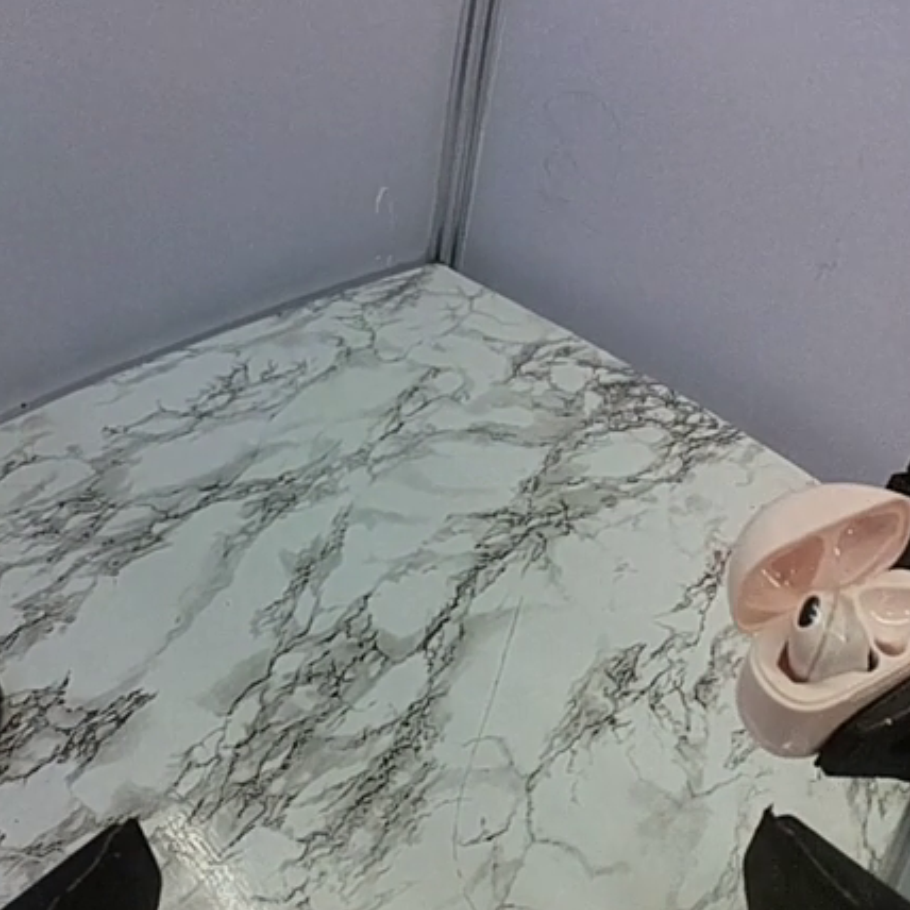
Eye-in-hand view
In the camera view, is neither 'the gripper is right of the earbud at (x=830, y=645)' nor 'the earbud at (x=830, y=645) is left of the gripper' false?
no
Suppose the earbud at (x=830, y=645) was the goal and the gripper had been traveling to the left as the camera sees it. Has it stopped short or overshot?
overshot
